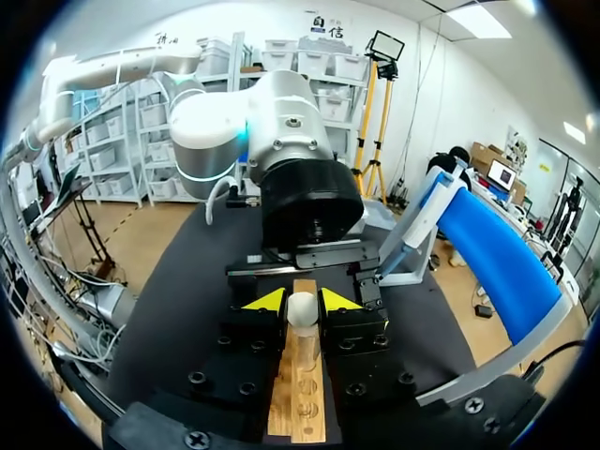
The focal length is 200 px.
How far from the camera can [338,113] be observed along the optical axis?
153.5 cm

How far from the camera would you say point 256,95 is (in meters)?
0.215

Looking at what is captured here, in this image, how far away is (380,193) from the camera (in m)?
2.471

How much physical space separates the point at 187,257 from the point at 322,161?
44.2 centimetres

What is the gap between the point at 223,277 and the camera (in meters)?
0.384

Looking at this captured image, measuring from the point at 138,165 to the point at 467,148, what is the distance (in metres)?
4.742

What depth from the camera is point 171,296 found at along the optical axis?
316 mm

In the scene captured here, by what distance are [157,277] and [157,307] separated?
0.087m

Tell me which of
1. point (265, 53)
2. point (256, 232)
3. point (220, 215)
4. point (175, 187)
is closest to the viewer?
point (256, 232)

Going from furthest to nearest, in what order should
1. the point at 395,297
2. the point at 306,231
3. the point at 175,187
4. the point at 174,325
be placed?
1. the point at 175,187
2. the point at 395,297
3. the point at 174,325
4. the point at 306,231

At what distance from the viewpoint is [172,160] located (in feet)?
5.443

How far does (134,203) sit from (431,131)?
414.4cm

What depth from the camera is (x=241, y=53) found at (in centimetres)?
118.9

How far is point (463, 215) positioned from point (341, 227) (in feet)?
0.619

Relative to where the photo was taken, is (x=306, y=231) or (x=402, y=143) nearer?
(x=306, y=231)

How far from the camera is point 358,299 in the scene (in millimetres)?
162

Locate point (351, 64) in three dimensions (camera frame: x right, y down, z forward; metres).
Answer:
(0.403, -1.326, 1.276)

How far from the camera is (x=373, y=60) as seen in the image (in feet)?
3.818

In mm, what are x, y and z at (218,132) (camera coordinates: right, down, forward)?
(-99, -101, 200)

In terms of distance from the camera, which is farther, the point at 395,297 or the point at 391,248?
the point at 395,297

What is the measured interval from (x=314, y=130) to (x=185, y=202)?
2.362m

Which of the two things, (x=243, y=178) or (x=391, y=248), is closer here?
(x=391, y=248)

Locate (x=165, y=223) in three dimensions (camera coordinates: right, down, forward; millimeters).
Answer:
(-1449, 46, 1704)
